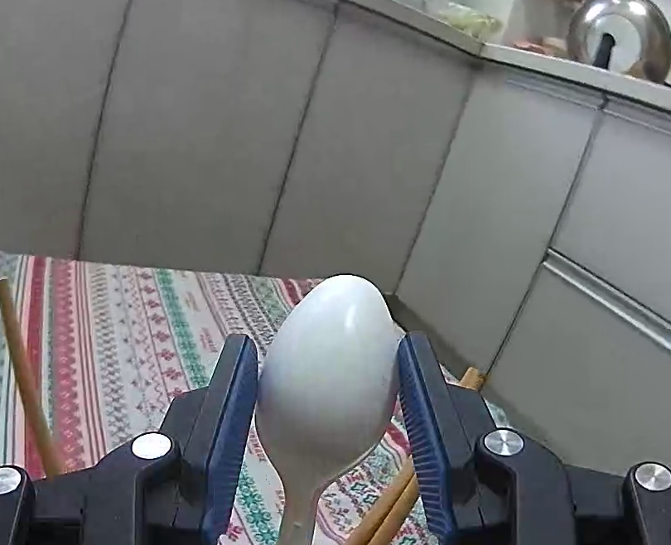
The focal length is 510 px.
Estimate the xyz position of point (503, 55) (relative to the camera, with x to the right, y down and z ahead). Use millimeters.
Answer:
(390, -493, 1052)

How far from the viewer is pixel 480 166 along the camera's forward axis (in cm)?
113.9

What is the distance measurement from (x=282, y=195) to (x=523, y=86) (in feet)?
1.95

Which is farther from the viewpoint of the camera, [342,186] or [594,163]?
[342,186]

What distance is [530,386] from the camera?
988 millimetres

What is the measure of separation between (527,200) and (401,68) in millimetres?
403

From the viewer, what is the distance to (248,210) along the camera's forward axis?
3.497ft

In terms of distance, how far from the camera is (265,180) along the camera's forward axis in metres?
1.05

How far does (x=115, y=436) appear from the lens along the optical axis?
0.34 meters

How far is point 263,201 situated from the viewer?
1.07m

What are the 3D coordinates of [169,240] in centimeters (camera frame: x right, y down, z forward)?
(-34.4, -6.2, 101.6)

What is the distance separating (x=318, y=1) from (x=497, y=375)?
0.88m

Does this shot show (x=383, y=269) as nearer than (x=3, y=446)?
No

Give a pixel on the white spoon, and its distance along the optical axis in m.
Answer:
[325, 389], 0.112 m

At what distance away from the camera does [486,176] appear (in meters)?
1.12

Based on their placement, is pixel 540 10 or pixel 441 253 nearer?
pixel 441 253

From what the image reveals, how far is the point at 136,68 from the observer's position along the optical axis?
0.82 m

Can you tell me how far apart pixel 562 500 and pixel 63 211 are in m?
1.00
